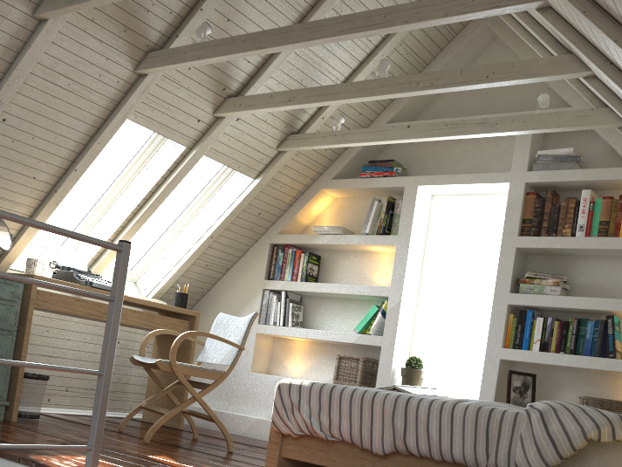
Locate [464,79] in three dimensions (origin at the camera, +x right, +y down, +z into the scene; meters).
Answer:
(0.69, -0.68, 3.66)

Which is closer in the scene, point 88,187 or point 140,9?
point 140,9

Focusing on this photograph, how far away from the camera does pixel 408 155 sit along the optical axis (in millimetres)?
5331

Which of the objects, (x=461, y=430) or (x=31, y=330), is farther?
(x=31, y=330)

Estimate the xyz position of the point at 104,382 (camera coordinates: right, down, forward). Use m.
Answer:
(-0.68, 0.49, 2.48)

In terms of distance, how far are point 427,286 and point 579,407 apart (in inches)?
104

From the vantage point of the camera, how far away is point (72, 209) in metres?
4.90

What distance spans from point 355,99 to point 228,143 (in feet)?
3.52

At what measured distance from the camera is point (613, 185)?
441 centimetres

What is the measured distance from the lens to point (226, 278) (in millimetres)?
5741

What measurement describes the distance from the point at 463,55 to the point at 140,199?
7.31 ft

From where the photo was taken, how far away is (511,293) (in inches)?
176

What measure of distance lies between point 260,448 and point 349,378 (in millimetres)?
754

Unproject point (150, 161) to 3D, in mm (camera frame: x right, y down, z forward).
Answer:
(-976, -426, 4793)

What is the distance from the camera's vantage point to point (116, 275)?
256cm

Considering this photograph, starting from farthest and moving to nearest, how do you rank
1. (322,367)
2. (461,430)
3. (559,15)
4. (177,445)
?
1. (322,367)
2. (177,445)
3. (559,15)
4. (461,430)

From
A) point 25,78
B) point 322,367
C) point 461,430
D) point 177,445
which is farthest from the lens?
point 322,367

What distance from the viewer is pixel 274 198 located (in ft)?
17.7

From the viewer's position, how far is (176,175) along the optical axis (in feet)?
15.4

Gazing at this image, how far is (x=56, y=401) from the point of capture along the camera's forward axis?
4.87 meters

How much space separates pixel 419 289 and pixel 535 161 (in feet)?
3.43

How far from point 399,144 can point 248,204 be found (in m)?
1.11

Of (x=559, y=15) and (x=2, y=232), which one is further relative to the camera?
(x=2, y=232)
